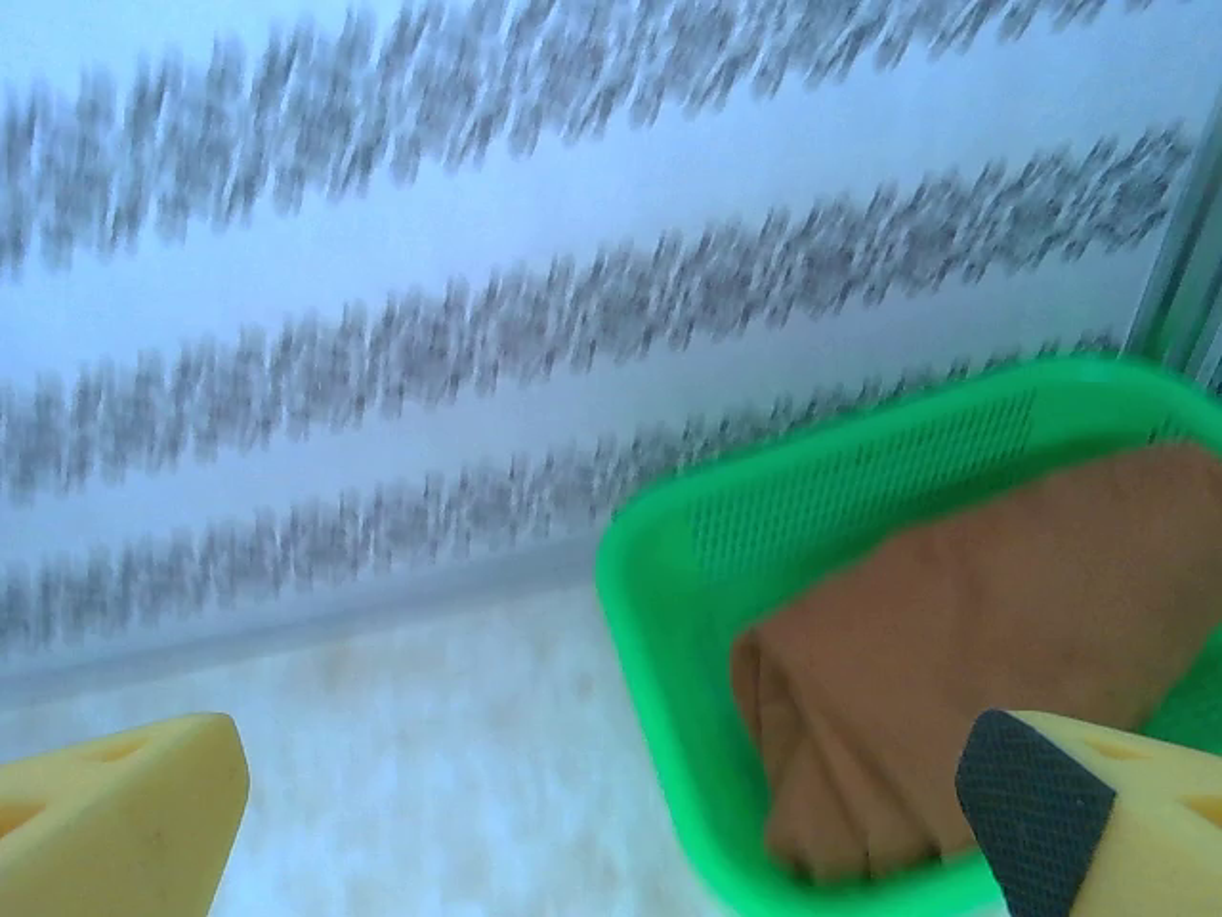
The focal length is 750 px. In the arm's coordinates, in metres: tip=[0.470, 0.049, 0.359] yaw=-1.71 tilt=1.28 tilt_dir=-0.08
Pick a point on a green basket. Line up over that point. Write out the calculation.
Green basket: at (659, 575)
Spot straight below the gripper: below the image
Gap right in the image ≈ -0.026 m
Gap up in the image ≈ 0.250 m
Image right, in the arm's axes = (cos(yaw), sin(yaw)) = (cos(-1.71), sin(-1.71)) = (-0.139, -0.990)
Image up, in the arm's axes = (-sin(yaw), cos(yaw)) = (0.990, -0.139)
Move = gap right × image right + gap up × image up = -0.026 × (-0.139, -0.990) + 0.250 × (0.990, -0.139) = (0.251, -0.009) m
Goal = tip + move = (0.470, 0.049) + (0.251, -0.009) = (0.721, 0.040) m
Length of the move = √(0.251² + (-0.009)²) = 0.251 m
Lined up already (within 0.02 m)? 0.251 ≥ 0.02, so no
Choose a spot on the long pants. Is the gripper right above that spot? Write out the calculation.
Long pants: at (955, 652)
Spot straight below the gripper: below the image
Gap right in the image ≈ 0.116 m
Gap up in the image ≈ 0.154 m
Image right, in the arm's axes = (cos(yaw), sin(yaw)) = (cos(-1.71), sin(-1.71)) = (-0.139, -0.990)
Image up, in the arm's axes = (-sin(yaw), cos(yaw)) = (0.990, -0.139)
Move = gap right × image right + gap up × image up = 0.116 × (-0.139, -0.990) + 0.154 × (0.990, -0.139) = (0.136, -0.136) m
Goal = tip + move = (0.470, 0.049) + (0.136, -0.136) = (0.606, -0.087) m
Length of the move = √(0.136² + (-0.136)²) = 0.192 m
Lined up (within 0.02 m)? 0.192 ≥ 0.02, so no
